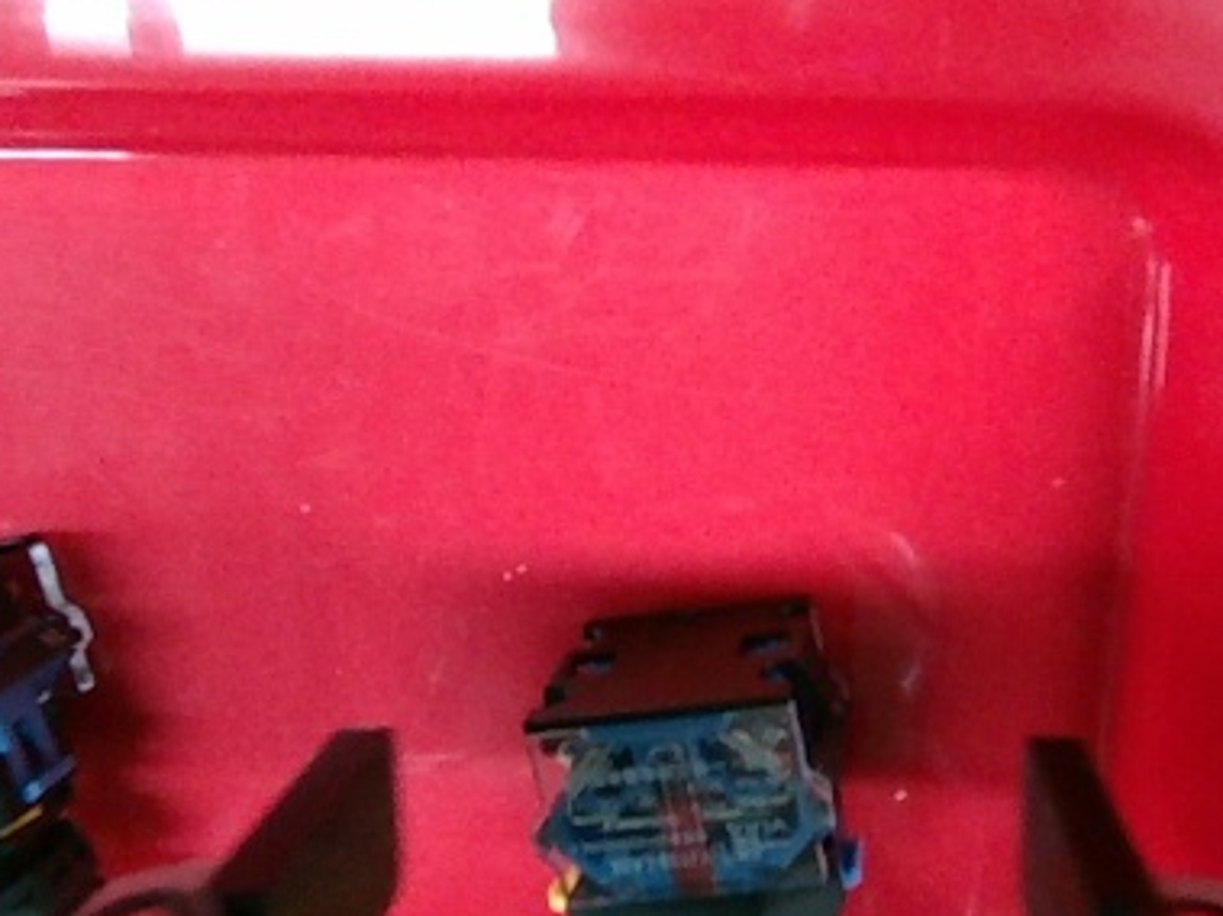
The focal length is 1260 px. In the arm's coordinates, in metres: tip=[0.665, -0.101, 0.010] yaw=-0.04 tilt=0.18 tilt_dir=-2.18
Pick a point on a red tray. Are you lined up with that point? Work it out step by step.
Red tray: pixel (414, 314)
Going straight down, the gripper lands at: (709, 825)
Offset right in the picture ≈ -0.038 m
Offset up in the picture ≈ 0.067 m
Picture right, in the arm's axes = (cos(yaw), sin(yaw)) = (cos(-0.04), sin(-0.04)) = (0.999, -0.040)
Picture up, in the arm's axes = (-sin(yaw), cos(yaw)) = (0.040, 0.999)
Move = offset right × picture right + offset up × picture up = -0.038 × (0.999, -0.040) + 0.067 × (0.040, 0.999) = (-0.035, 0.068) m
Target = tip + move = (0.665, -0.101) + (-0.035, 0.068) = (0.630, -0.033) m
Distance to move = √((-0.035)² + 0.068²) = 0.076 m
Lined up (within 0.02 m)? 0.076 ≥ 0.02, so no
